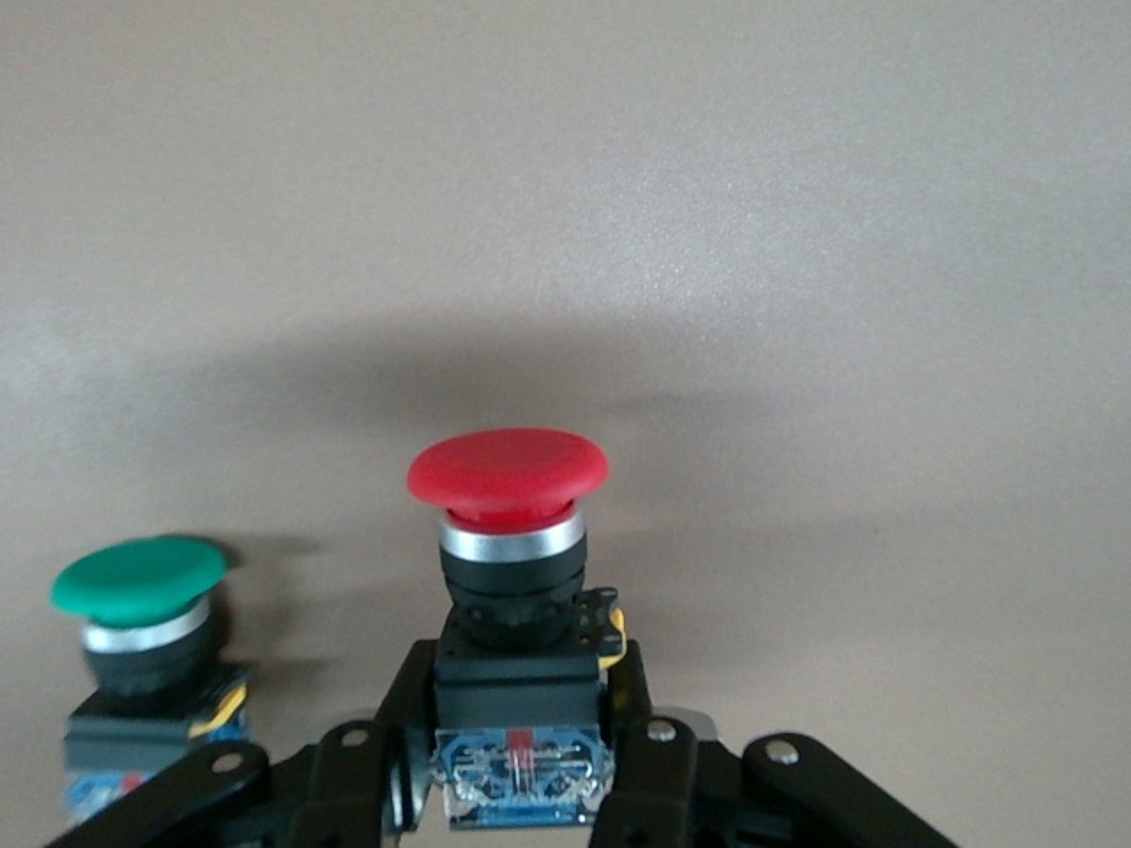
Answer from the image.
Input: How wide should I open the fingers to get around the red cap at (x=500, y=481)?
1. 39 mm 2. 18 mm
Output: 1
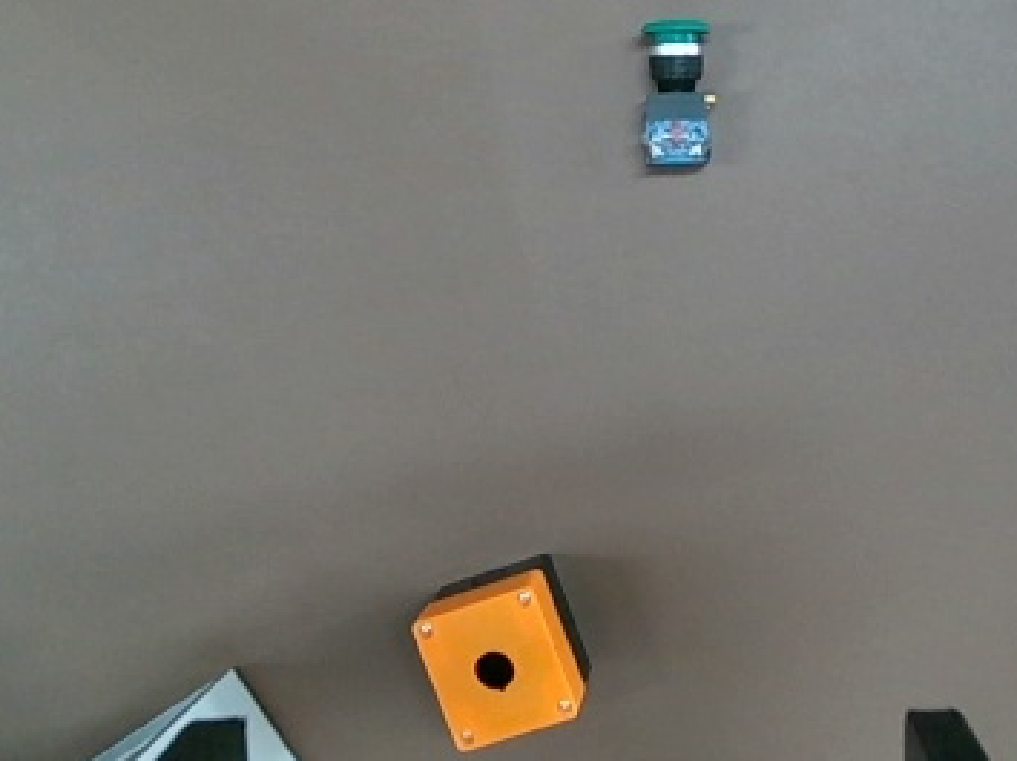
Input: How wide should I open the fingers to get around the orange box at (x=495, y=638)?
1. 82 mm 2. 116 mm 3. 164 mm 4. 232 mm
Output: 1
